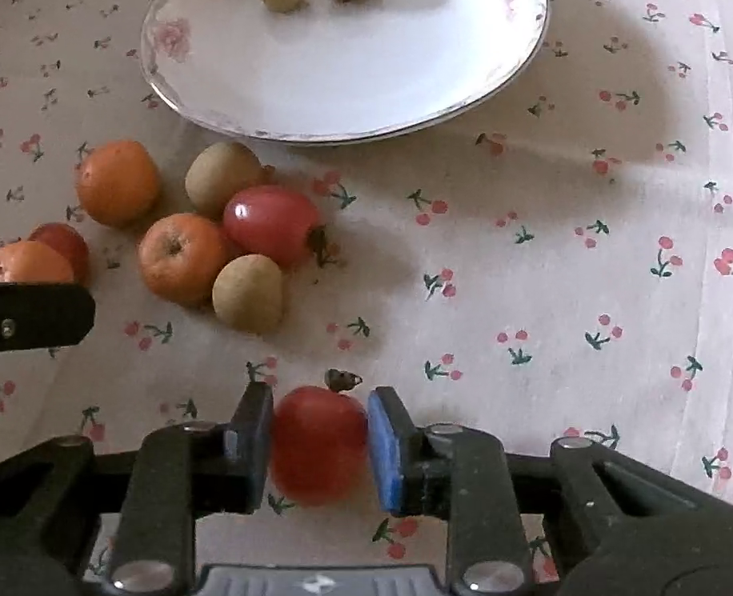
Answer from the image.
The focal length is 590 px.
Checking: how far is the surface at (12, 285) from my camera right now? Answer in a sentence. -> Along the camera's viewing axis, the surface at (12, 285) is 13.6 centimetres out.
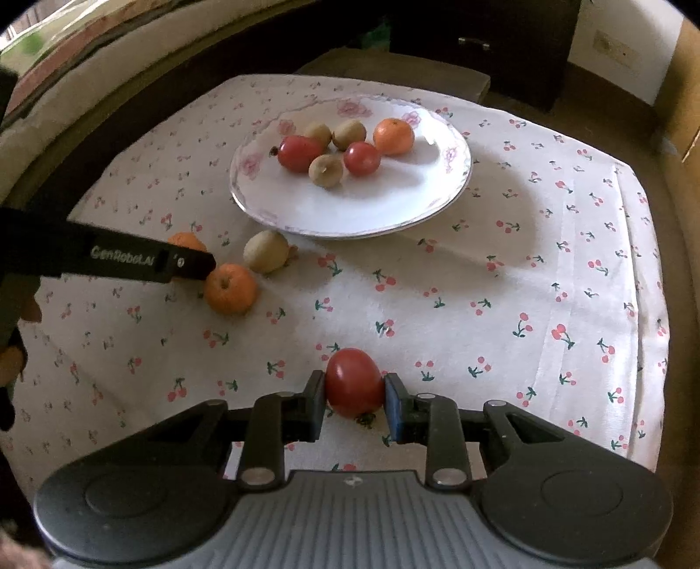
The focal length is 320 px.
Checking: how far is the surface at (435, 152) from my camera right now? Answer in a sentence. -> Along the camera's viewing axis, the surface at (435, 152) is 24.6 centimetres out.
